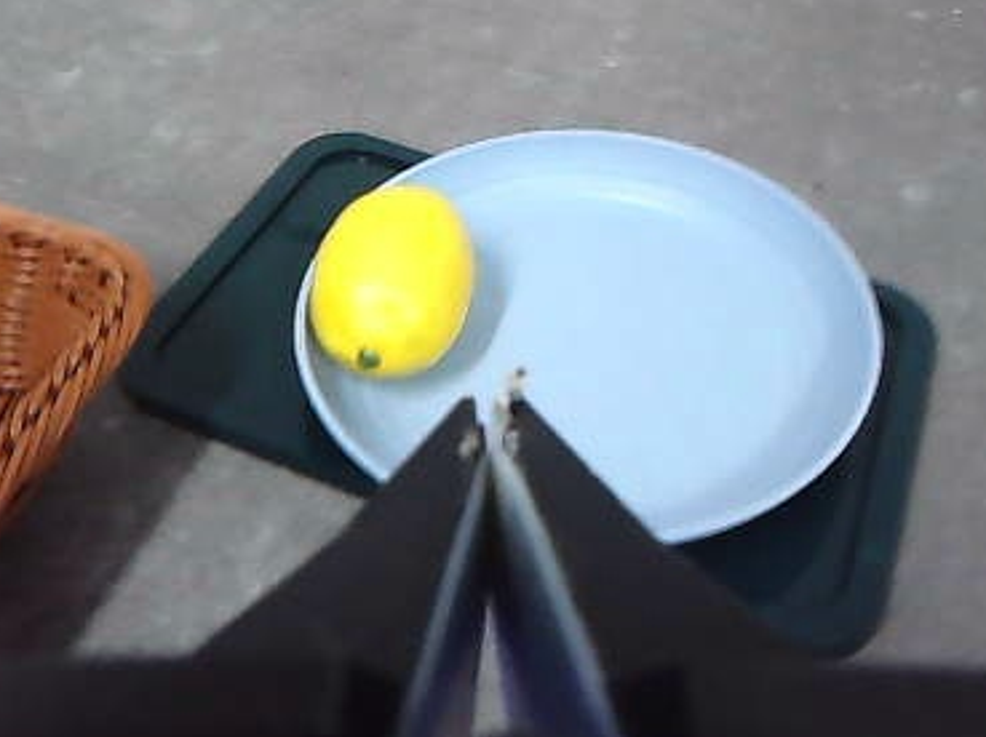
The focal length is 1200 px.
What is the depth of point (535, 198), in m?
0.481
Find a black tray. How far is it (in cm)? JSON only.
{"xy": [212, 367], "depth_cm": 42.6}
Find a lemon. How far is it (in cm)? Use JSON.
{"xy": [396, 260], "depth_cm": 39.2}
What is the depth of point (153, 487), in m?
0.394
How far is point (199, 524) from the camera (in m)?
0.384
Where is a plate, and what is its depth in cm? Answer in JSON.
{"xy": [688, 319], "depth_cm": 43.8}
